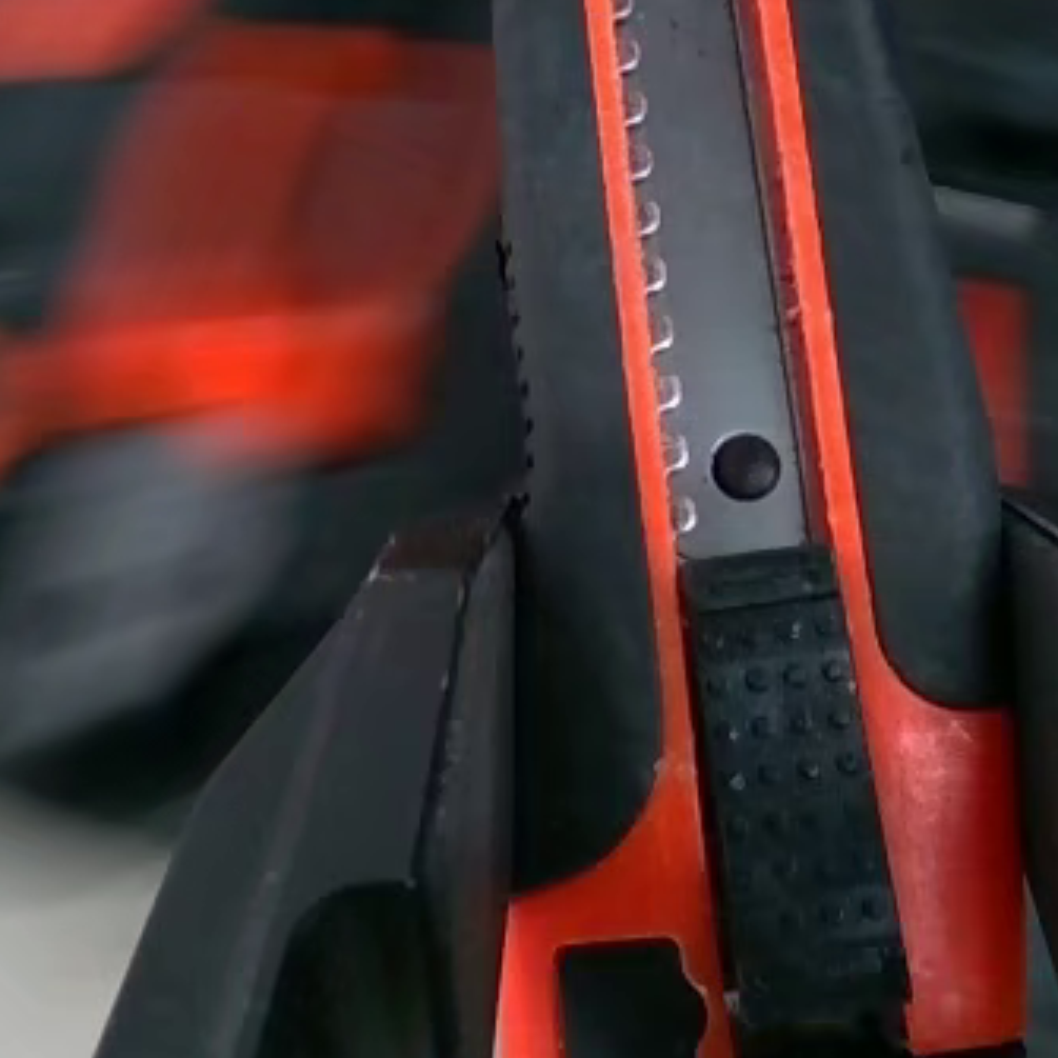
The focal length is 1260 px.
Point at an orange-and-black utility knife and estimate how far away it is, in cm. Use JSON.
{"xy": [762, 923], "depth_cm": 8.2}
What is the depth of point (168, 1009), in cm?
5.8
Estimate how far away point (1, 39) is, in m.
0.22
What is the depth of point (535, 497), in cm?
9.5
